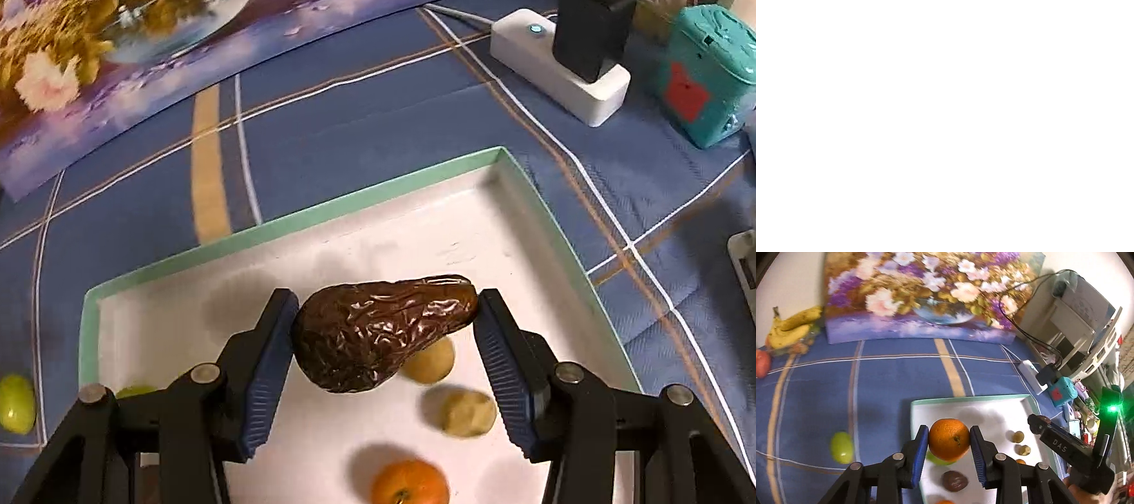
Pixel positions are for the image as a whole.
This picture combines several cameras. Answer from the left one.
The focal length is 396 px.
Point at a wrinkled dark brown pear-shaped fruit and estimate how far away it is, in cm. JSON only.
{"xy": [378, 333], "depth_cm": 9.8}
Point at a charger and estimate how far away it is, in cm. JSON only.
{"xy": [592, 29], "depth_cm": 20.4}
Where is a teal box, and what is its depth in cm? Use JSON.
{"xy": [712, 75], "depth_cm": 18.4}
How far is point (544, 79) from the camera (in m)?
0.268
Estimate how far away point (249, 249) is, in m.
0.221
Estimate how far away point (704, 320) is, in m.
0.162
